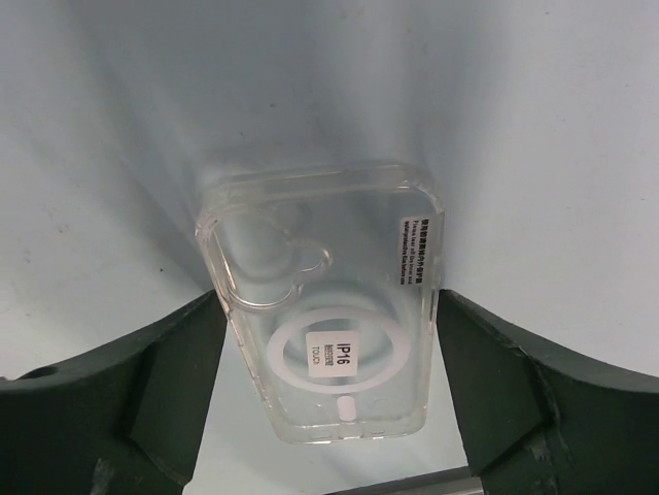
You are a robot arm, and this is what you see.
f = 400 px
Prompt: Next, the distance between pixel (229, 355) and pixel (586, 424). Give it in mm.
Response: 140 mm

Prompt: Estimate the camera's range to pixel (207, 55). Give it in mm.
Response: 97 mm

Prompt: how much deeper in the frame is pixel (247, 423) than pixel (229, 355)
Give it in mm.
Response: 40 mm

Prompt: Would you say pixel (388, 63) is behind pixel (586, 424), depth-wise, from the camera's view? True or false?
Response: true

